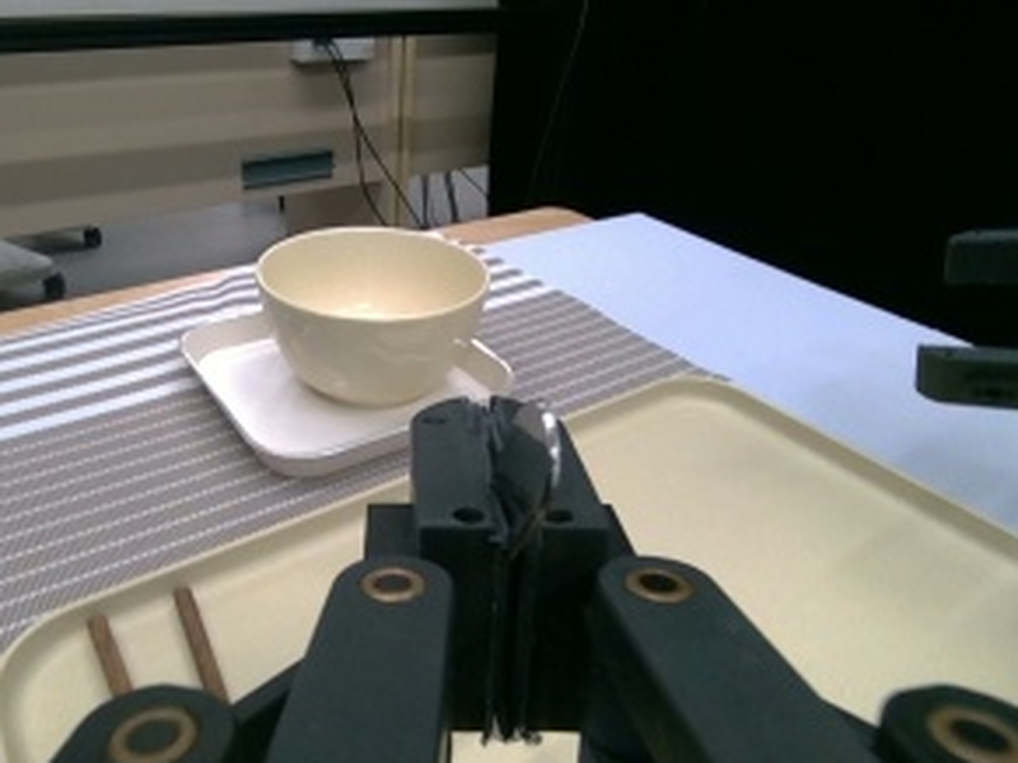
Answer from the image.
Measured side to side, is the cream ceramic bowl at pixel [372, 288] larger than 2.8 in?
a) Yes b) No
a
